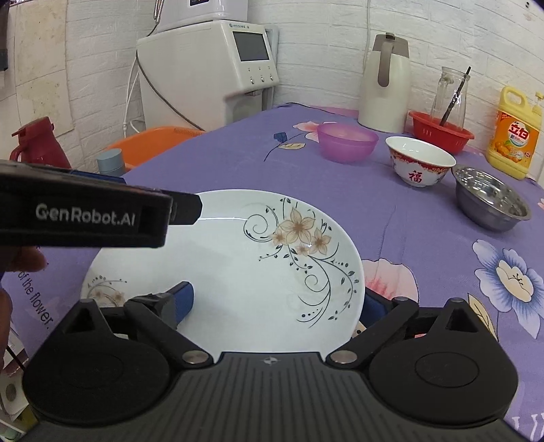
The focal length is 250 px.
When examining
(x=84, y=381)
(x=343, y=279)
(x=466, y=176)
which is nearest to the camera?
(x=84, y=381)

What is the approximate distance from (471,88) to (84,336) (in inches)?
33.68

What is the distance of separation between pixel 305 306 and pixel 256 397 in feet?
0.30

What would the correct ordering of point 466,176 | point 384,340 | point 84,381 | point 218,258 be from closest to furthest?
point 84,381 → point 384,340 → point 218,258 → point 466,176

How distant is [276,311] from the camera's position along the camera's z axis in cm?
13.5

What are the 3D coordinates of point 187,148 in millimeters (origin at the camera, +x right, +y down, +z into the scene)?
(-146, -126, 402)

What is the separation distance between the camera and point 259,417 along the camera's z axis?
37 millimetres

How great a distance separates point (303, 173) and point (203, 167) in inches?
5.54

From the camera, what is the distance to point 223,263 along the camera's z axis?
0.16 metres

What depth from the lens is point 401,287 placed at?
0.18 meters

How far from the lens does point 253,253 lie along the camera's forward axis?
16.5 centimetres

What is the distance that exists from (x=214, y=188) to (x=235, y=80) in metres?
0.43

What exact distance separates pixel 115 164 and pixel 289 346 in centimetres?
46.6

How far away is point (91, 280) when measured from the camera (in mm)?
117

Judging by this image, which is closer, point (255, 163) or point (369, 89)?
point (255, 163)

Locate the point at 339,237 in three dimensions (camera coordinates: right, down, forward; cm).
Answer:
(4.0, 0.9, 14.7)

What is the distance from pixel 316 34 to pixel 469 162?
568mm

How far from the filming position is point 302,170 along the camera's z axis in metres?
0.34

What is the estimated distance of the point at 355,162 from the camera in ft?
1.25

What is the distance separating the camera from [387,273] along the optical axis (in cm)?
19.7

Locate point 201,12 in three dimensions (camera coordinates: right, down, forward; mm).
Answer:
(-201, -595, 510)

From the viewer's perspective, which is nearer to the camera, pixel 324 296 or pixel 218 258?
pixel 324 296
